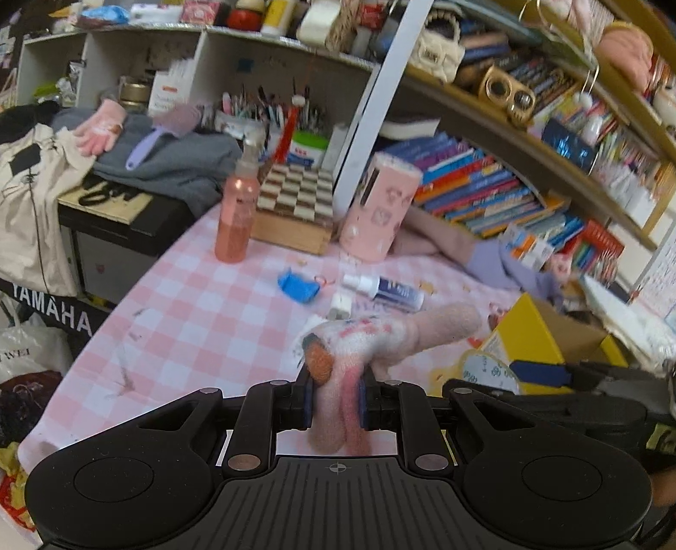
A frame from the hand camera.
nearest pick (the point at (x=338, y=173), the pink plush glove seen at (x=372, y=338)) ... pink plush glove seen at (x=372, y=338)
camera range to the point at (x=233, y=245) (cm) ... 39.3
distance from camera to the point at (x=265, y=69) (cm) ... 76.3
the point at (x=461, y=171) z-depth (cm) ... 68.8
depth reading for the point at (x=550, y=285) (cm) ... 70.1
